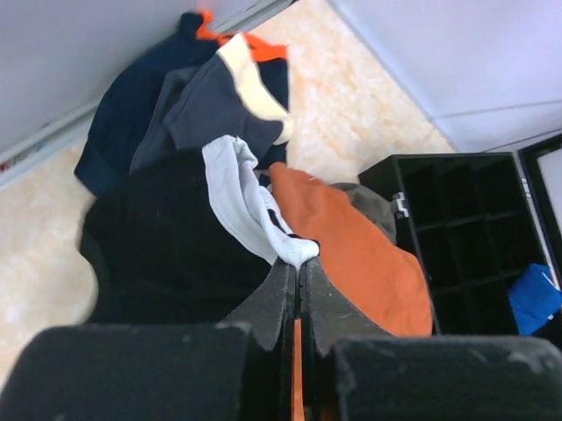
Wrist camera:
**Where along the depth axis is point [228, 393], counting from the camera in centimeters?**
3.1 cm

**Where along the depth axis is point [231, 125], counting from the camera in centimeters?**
42.4 cm

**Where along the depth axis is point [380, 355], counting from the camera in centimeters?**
3.2 cm

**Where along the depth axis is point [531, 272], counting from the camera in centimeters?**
50.9 cm

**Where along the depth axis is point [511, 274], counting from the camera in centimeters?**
51.6 cm

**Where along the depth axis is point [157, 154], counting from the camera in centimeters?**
38.2 cm

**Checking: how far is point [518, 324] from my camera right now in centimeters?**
50.1 cm

